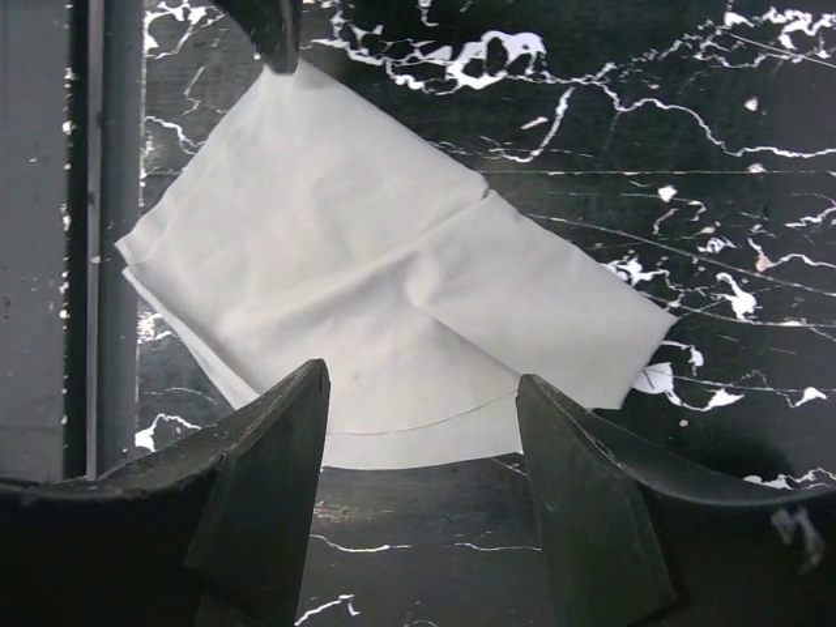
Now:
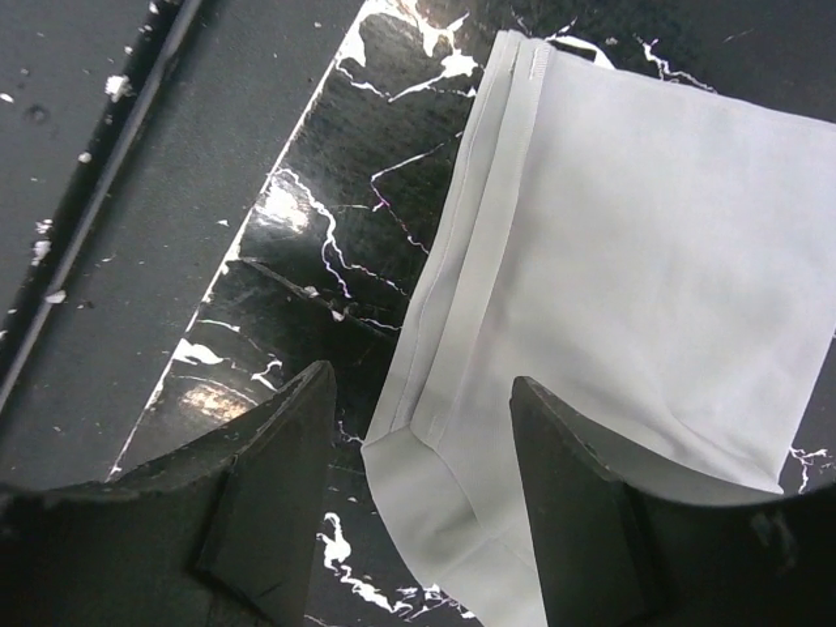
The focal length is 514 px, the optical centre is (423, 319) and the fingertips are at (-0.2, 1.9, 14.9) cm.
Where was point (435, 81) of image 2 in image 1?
[191, 29]
